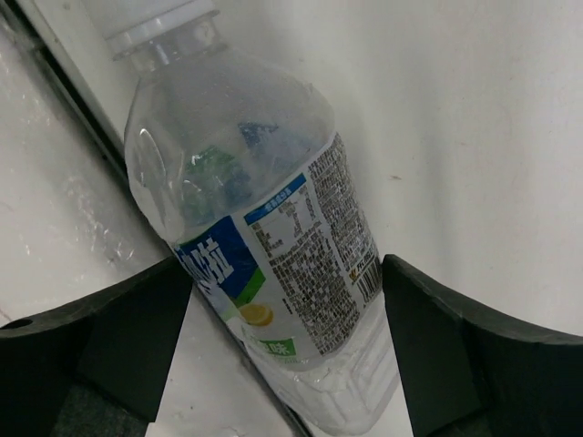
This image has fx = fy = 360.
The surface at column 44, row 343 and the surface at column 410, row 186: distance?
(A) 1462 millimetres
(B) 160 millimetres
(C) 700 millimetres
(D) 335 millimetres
B
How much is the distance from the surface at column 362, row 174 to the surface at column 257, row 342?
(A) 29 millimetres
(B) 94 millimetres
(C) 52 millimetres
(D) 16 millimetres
B
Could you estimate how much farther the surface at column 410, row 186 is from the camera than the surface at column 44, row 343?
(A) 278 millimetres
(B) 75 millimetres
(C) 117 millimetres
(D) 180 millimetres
C
